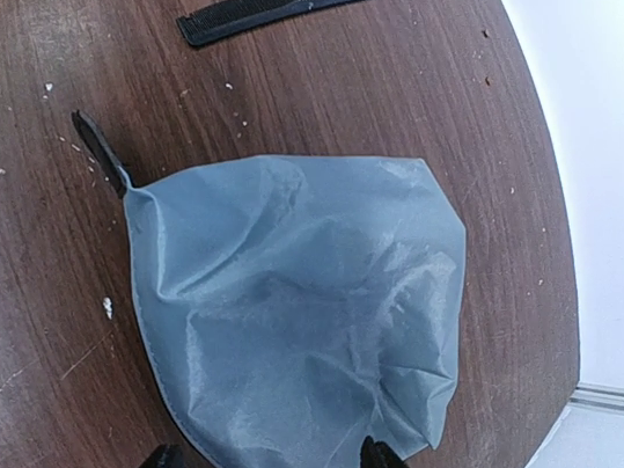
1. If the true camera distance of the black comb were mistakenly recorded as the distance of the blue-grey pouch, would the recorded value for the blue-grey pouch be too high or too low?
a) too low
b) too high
b)
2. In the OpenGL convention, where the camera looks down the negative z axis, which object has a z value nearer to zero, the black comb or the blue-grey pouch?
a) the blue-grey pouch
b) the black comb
a)
